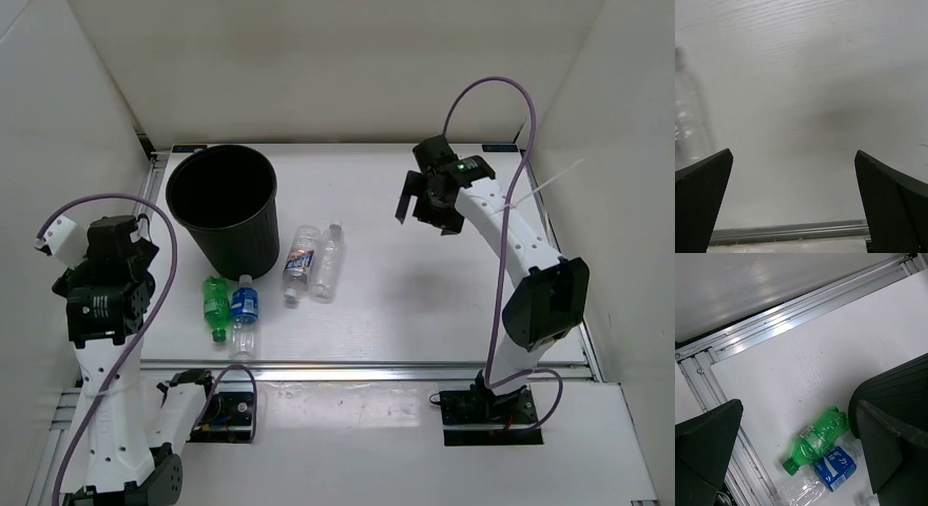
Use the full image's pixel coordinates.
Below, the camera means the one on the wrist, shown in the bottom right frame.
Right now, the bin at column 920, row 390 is 17.7 centimeters from the gripper tips.
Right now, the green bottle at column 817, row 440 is 26.8 centimeters from the gripper tips.
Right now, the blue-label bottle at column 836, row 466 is 29.5 centimeters from the gripper tips.
